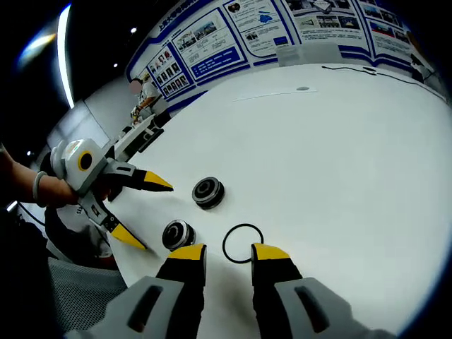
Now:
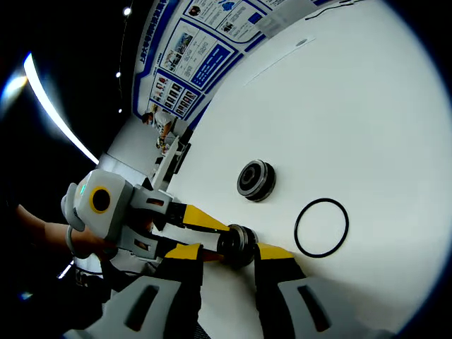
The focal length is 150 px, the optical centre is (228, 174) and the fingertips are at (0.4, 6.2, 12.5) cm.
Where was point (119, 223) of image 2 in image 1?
[90, 184]
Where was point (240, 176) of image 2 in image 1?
[197, 185]
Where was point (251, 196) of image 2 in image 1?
[200, 203]
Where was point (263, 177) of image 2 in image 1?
[214, 193]
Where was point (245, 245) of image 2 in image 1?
[186, 239]
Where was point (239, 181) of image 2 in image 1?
[195, 189]
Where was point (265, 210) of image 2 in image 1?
[207, 217]
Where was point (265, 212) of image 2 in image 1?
[207, 219]
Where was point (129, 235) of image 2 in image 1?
[90, 198]
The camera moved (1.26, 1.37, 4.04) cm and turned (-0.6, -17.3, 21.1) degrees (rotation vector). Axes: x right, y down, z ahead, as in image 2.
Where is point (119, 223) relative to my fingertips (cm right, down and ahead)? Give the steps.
Match in image 1: (90, 184)
Lens distortion: too large to triangulate
Depth ~ 13.3 cm
Right of the camera ~ -12.6 cm
Down from the camera ~ 5.7 cm
From the fingertips = (right, down, depth) - fingertips = (-12.6, 5.7, 13.3) - (0.4, 6.2, 12.5) = (-13.0, -0.5, 0.8) cm
If I closed now, would that point be between the fingertips? no
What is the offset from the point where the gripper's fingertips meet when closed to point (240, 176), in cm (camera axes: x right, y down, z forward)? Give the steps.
Match in image 1: (197, 185)
Lens distortion: small
Without the rotation = (197, 185) rotated by (0.6, 17.3, -21.1) degrees = (247, 185)
Shift in y = 185 - 176 = 9 px, too small to triangulate
Depth ~ 16.7 cm
Right of the camera = (x - centre x) * depth / focal length = (240 - 228) * 16.7 / 150 = 1.3 cm
Down from the camera = (y - centre y) * depth / focal length = (176 - 174) * 16.7 / 150 = 0.2 cm
From the fingertips = (right, down, depth) - fingertips = (1.3, 0.2, 16.7) - (0.4, 6.2, 12.5) = (0.9, -6.0, 4.2) cm
If I closed now, would that point be between the fingertips? no
